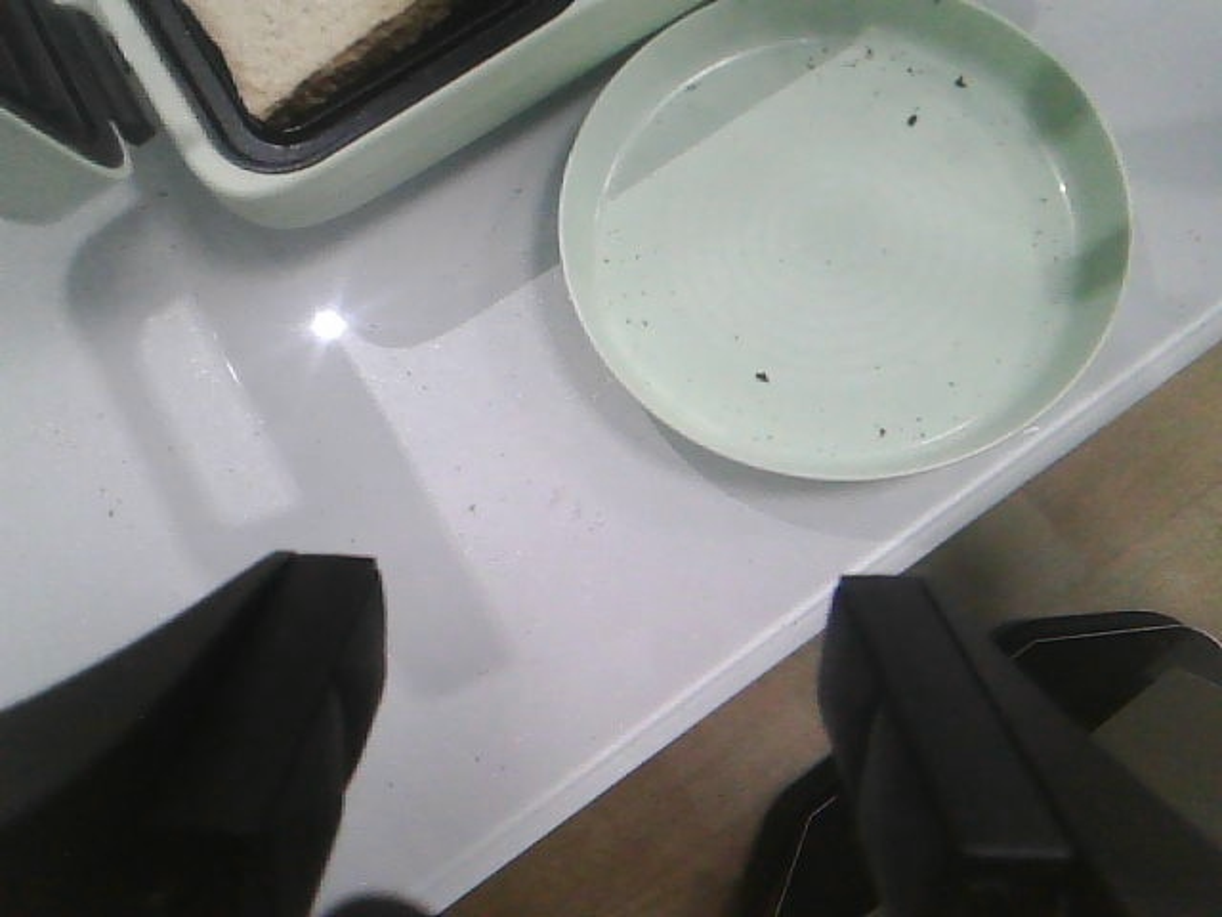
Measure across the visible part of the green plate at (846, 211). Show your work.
True size ≈ 18.4 cm
Edge pixels: (562, 239), (1129, 239)
Size in the image = 1129 - 562 = 567 px
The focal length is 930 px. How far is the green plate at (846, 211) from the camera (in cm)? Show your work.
Distance = focal length × true size / size in the image = 930 × 18.4 / 567 = 30.2 cm
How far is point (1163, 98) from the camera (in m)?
0.335
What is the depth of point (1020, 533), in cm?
105.0
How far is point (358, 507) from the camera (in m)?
0.321
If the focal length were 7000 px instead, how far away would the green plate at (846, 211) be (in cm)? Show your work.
Distance = focal length × true size / size in the image = 7000 × 18.4 / 567 = 227.2 cm
